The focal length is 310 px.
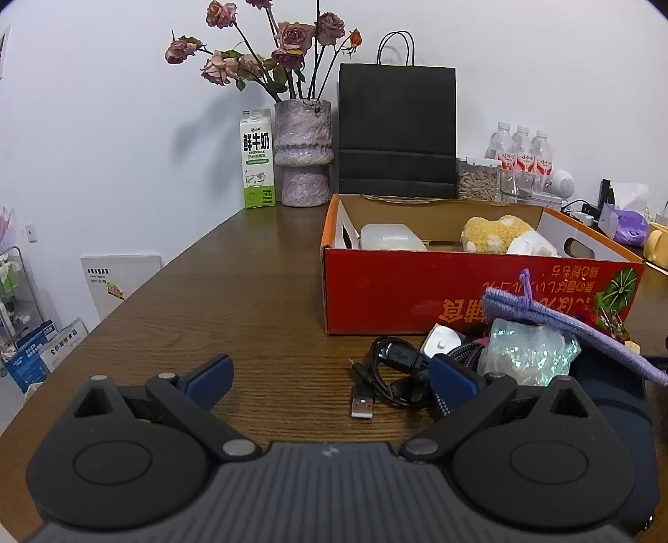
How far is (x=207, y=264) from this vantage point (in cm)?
39.4

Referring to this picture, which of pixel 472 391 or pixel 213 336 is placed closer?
pixel 472 391

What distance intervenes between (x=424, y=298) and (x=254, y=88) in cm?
72.5

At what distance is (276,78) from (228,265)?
1.491 ft

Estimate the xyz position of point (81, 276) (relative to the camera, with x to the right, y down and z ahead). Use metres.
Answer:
(-1.012, -0.014, 0.960)

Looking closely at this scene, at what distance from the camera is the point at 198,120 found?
71.5cm

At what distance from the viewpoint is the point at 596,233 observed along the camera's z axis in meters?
0.28

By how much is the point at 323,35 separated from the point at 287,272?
477mm

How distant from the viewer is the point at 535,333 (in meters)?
0.14

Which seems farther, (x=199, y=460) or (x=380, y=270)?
(x=380, y=270)

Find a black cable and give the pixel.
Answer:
[388,376]

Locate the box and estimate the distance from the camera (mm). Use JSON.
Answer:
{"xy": [418, 293], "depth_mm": 220}

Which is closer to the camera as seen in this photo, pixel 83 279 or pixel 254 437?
pixel 254 437

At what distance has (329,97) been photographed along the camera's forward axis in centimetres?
66.5

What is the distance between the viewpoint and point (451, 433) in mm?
63

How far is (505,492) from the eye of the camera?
0.04m

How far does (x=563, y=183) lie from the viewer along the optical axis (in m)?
0.63

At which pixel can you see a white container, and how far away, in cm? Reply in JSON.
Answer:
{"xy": [390, 237], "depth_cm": 32.4}

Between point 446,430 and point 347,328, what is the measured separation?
6.92 inches

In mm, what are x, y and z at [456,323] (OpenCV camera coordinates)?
(98, 35, 231)
